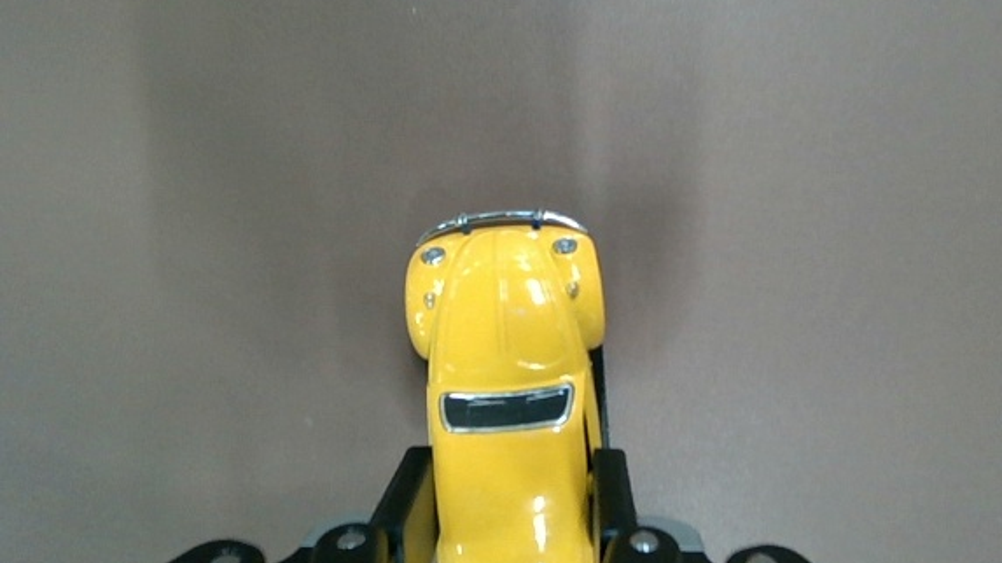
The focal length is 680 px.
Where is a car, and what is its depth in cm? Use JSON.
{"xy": [502, 287], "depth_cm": 14.4}
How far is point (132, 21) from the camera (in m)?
0.17
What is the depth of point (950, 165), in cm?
17.2
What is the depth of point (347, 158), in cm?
17.0
